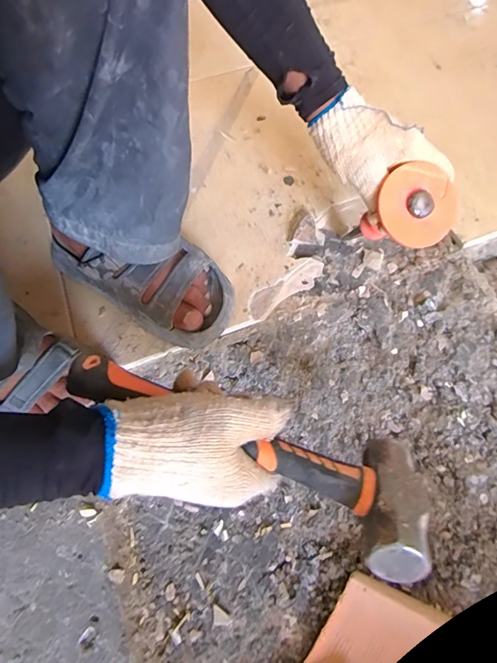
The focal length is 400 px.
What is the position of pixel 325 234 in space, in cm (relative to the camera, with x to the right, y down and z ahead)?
(10.4, -13.1, 54.4)

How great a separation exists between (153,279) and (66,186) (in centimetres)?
12.1

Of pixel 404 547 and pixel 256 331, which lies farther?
pixel 256 331

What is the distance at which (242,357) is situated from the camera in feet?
1.53

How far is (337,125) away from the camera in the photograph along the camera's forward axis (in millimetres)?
369

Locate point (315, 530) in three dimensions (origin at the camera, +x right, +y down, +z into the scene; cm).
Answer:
(6.3, 18.6, 37.7)

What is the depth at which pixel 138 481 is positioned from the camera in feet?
0.81

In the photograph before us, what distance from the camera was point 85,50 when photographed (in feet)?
0.81

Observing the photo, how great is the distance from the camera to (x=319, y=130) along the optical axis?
15.03 inches

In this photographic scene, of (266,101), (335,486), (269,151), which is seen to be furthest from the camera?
(266,101)

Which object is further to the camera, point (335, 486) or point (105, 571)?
point (105, 571)

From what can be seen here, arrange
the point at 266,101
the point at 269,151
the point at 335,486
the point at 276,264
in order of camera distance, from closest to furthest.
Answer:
the point at 335,486
the point at 276,264
the point at 269,151
the point at 266,101

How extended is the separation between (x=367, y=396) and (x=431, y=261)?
210 millimetres

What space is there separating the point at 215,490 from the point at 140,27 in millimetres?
288

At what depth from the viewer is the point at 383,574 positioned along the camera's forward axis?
263mm

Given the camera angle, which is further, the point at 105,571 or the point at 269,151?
the point at 269,151

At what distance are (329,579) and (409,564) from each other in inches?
5.13

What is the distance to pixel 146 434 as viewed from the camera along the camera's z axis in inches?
9.69

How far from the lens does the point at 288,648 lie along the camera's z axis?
0.34 meters

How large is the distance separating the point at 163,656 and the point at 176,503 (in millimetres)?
117

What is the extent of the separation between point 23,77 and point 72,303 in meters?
0.28

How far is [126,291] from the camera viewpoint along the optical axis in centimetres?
43.7

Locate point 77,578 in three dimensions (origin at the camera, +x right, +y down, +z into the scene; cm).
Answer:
(-15.4, 22.2, 36.4)
